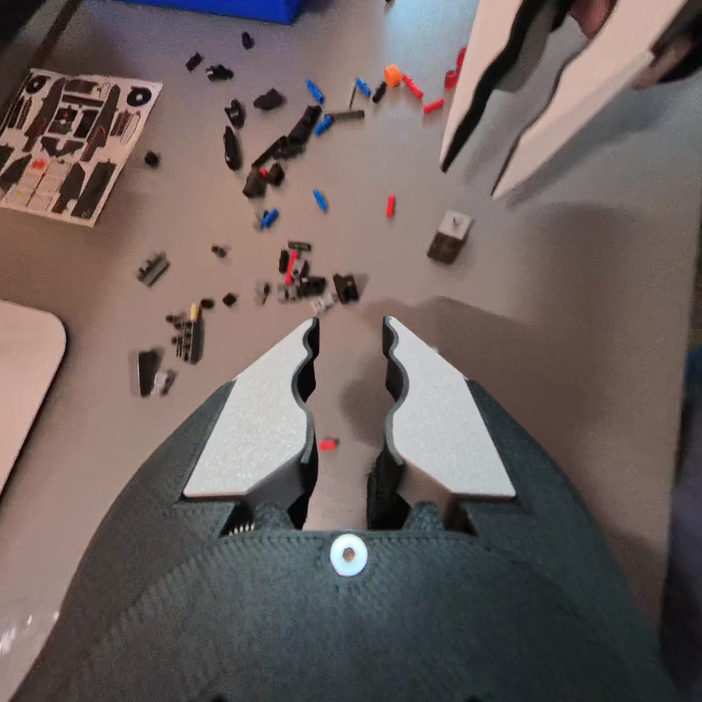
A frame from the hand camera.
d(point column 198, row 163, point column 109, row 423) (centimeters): 21
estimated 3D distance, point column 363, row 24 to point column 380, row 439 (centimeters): 34
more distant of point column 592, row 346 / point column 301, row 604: point column 592, row 346
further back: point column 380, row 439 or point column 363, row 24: point column 363, row 24
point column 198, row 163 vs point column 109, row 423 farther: point column 198, row 163
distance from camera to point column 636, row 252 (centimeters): 18
